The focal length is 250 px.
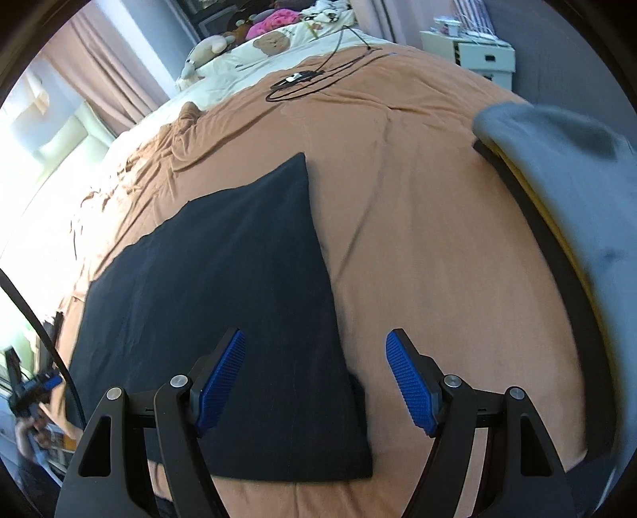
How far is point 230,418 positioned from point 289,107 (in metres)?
0.506

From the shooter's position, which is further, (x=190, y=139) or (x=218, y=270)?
(x=190, y=139)

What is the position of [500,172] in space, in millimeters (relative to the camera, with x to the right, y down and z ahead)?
(195, -102, 201)

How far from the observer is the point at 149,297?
0.296m

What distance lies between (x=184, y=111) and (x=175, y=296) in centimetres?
71.3

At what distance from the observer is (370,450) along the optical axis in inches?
5.64

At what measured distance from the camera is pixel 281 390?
0.598 feet

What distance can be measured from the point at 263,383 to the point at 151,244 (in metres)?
0.327

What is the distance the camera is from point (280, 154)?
34.6 centimetres

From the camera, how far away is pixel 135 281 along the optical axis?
33.6 cm

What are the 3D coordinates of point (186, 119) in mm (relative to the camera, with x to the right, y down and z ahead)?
(-415, -474, 618)

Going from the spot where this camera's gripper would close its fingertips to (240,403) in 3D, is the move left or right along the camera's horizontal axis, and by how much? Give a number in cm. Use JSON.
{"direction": "left", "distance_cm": 6.6}

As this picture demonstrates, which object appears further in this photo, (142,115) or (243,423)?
(142,115)

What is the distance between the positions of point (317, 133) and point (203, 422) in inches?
14.67

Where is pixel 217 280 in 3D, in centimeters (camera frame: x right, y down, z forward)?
(-10.8, 1.3, 26.1)

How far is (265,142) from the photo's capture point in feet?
1.251

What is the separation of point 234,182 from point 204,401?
1.160ft

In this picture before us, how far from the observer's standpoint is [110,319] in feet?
1.053

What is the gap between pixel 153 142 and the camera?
0.670 m

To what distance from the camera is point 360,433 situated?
0.151 m

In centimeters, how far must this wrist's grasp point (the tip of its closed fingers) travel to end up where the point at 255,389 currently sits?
10.1

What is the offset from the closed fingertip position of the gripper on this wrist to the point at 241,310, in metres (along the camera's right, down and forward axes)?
(-0.073, 0.003, 0.102)

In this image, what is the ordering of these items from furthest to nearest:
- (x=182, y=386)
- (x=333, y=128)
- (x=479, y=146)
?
(x=333, y=128)
(x=479, y=146)
(x=182, y=386)

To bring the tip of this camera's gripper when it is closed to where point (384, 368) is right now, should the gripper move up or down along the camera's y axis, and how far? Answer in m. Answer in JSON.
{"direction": "down", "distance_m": 0.037}

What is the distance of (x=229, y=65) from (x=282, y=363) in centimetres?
143.6

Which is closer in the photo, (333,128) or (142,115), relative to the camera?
(333,128)

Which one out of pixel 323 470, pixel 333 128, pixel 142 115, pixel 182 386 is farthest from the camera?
pixel 142 115
